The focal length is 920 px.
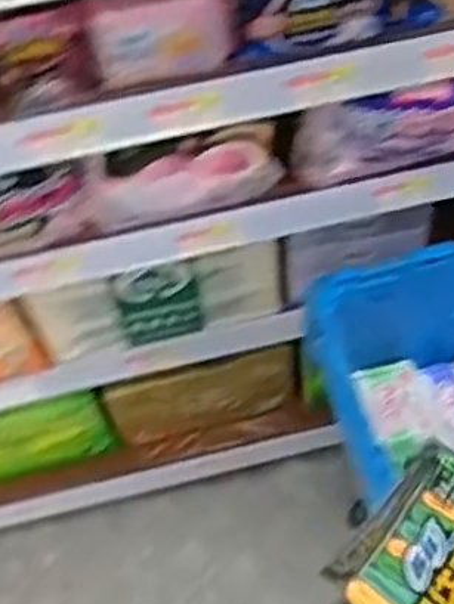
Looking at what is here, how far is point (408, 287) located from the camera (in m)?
0.91

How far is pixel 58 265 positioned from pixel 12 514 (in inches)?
25.18

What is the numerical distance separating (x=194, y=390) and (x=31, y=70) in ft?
2.17

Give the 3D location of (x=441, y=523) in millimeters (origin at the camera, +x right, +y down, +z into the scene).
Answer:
(75, 77, 322)

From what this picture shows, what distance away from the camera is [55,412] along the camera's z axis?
4.072 feet

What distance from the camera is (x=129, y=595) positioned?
1.47m

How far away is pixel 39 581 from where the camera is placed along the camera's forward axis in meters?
1.47

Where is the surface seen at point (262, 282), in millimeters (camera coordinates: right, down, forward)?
(42, -23, 1082)

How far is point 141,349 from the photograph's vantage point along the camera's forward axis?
114.7 cm

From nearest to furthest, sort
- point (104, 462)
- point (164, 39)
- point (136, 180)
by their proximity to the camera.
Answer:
point (164, 39) < point (136, 180) < point (104, 462)

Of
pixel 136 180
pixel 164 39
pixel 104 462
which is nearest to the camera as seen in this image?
pixel 164 39

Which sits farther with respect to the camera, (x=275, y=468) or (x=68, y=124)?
(x=275, y=468)

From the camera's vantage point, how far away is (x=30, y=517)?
1.47 m

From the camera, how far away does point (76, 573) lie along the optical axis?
146.7 cm

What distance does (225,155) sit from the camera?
0.86 meters

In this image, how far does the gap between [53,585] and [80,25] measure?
3.334 ft

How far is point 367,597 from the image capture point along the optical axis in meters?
0.32

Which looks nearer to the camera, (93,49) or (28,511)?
(93,49)

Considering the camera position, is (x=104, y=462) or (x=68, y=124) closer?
(x=68, y=124)

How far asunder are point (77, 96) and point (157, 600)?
95.4cm

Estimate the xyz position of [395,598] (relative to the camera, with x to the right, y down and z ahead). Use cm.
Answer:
(5.7, 10.0, 31.4)

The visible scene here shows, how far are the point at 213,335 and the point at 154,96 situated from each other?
0.45 m

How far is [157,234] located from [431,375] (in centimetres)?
34.9
